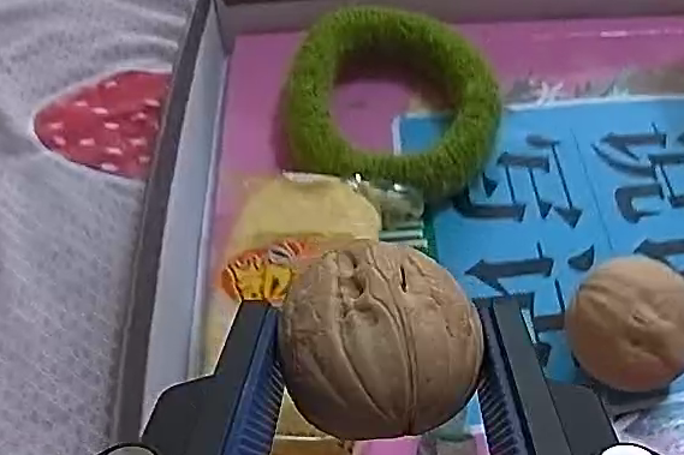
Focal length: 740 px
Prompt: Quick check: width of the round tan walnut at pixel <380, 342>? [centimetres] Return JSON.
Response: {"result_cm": 3.1}

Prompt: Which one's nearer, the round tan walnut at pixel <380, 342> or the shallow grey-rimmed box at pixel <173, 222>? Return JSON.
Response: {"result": "round tan walnut"}

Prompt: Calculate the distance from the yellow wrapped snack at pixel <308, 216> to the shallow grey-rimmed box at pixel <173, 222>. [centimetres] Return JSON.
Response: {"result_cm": 4.1}

